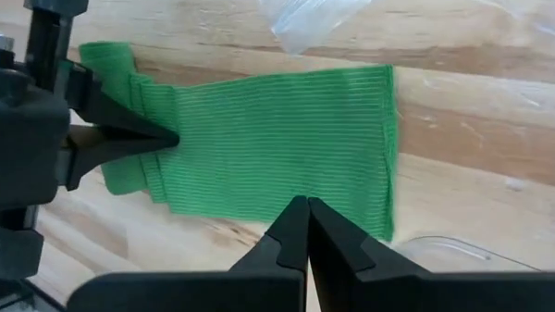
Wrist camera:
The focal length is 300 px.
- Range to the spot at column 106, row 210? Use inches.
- Looking through the camera, the spot at column 106, row 210 is about 12.2 inches away.
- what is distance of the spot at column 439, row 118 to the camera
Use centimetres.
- The spot at column 439, row 118 is at a depth of 14.9 centimetres.
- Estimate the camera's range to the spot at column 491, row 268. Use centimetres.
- In this image, the depth of the spot at column 491, row 268 is roughly 15.3 centimetres.
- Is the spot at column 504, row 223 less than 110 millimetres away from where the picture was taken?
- no
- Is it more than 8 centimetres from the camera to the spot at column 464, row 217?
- yes
